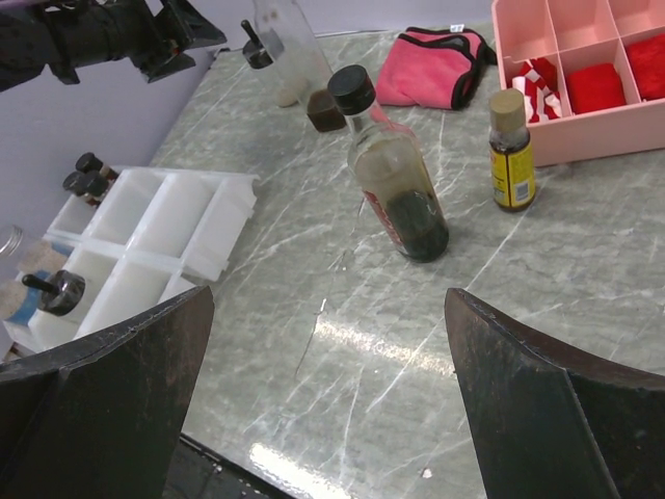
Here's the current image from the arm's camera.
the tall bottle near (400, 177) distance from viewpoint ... 35 cm
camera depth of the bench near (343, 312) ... 49 cm
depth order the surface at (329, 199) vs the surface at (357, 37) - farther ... The surface at (357, 37)
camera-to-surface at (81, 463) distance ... 8 cm
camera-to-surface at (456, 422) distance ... 39 cm
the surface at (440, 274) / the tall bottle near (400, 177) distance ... 16 cm
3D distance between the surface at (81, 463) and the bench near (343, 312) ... 42 cm
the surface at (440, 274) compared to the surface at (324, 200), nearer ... The surface at (440, 274)
